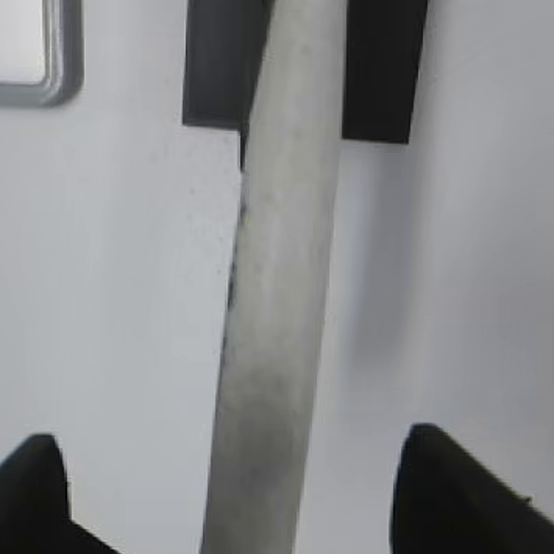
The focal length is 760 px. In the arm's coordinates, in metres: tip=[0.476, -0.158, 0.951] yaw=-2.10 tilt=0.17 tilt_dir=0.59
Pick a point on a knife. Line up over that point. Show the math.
Knife: pixel (269, 347)
Going straight down, the gripper lands at: (248, 427)
Error right in the picture: about 0.003 m
Error up in the picture: about 0.015 m
Picture right, in the arm's axes = (cos(yaw), sin(yaw)) = (cos(-2.10), sin(-2.10)) = (-0.505, -0.863)
Picture up, in the arm's axes = (-sin(yaw), cos(yaw)) = (0.863, -0.505)
Move = error right * picture right + error up * picture up = 0.003 * (-0.505, -0.863) + 0.015 * (0.863, -0.505) = (0.011, -0.010) m
Goal = tip + move = (0.476, -0.158) + (0.011, -0.010) = (0.487, -0.168) m
Distance to move = sqrt(0.011^2 + (-0.010)^2) = 0.015 m
Lined up before moving (within 0.02 m)? 0.015 < 0.02, so yes
